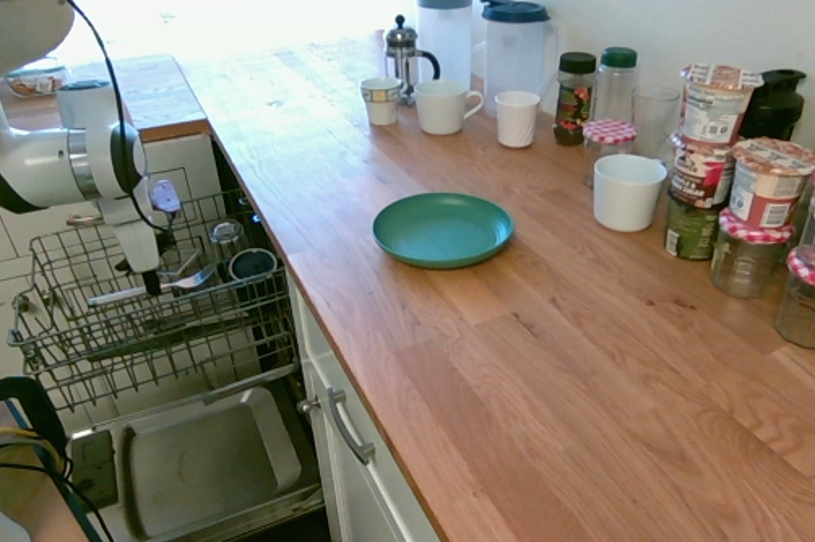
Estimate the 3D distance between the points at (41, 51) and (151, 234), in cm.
30.5
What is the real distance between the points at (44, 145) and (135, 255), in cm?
19.1
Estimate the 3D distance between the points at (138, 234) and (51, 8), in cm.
34.2
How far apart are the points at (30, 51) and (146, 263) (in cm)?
34.7
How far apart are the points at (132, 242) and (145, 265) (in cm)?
4.0
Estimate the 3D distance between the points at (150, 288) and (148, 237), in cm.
16.6
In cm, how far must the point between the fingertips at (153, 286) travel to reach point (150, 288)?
1.3
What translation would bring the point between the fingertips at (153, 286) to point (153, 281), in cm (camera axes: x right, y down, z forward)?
0.9, -0.9, -1.8
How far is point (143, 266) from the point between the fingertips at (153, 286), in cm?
14.5
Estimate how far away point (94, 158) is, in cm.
77.6
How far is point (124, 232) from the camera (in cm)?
88.0
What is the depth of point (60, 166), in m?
0.768
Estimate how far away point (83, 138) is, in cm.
77.9
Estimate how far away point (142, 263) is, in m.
0.906
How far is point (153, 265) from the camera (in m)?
0.916
